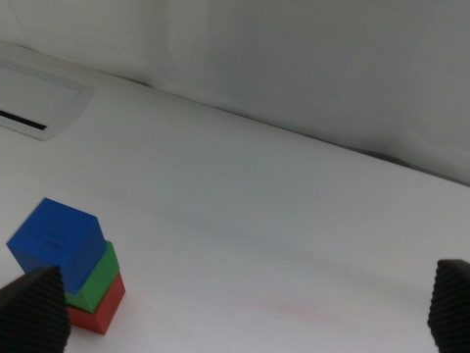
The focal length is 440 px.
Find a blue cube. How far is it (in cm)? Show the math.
Position in the image: (57, 239)
Edges: (25, 221), (93, 267)
Size in pixels = √((93 - 25)² + (267 - 221)²) = 82 px
Actual size ≈ 6.6 cm
Distance from the camera = focal length · actual size / size in pixels = 440 · 6.6 / 82 = 35.4 cm
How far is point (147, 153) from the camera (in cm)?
60.9
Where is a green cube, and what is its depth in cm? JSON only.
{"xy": [85, 299], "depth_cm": 38.4}
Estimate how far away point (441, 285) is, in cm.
11.4
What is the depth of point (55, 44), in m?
0.730
